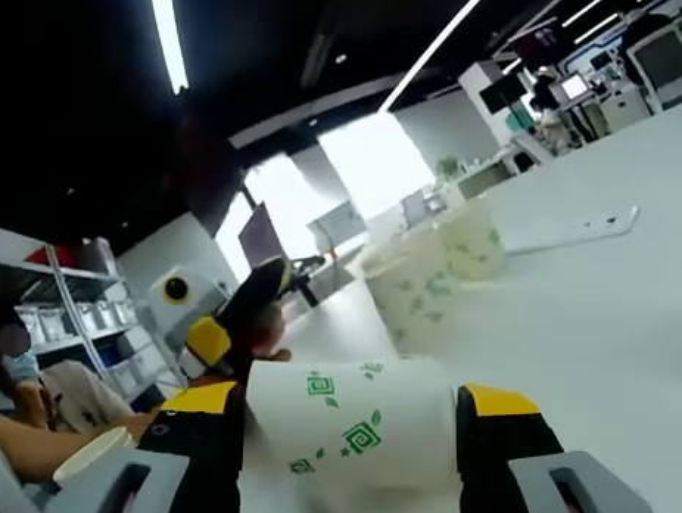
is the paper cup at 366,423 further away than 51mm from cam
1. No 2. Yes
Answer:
2
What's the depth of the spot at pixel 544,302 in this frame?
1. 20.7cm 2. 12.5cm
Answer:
1
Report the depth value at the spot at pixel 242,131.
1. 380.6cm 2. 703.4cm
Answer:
1
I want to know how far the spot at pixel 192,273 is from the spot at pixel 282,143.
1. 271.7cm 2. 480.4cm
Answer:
2
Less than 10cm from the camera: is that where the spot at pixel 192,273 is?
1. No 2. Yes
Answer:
1
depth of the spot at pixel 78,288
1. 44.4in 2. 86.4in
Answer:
2
